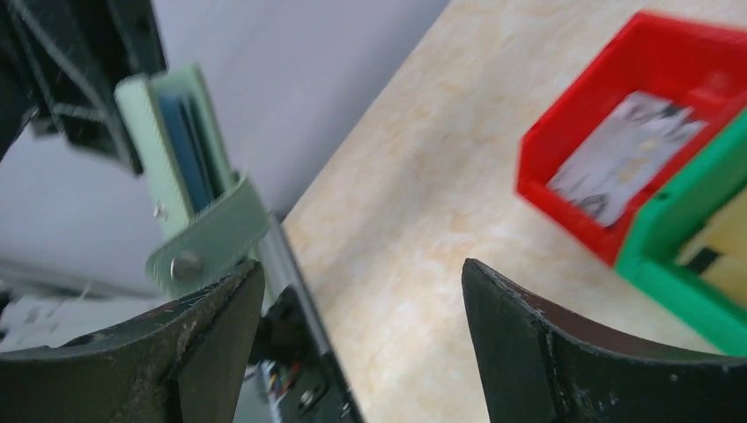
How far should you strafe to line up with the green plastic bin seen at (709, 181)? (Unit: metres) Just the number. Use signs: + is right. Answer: 0.230
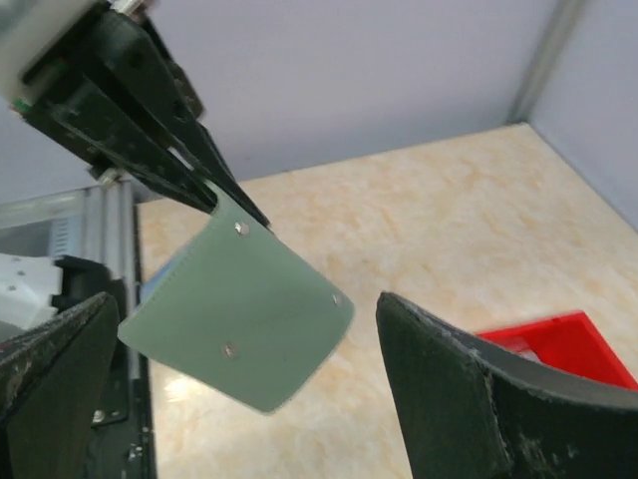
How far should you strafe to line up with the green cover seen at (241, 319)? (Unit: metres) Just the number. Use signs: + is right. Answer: -0.004
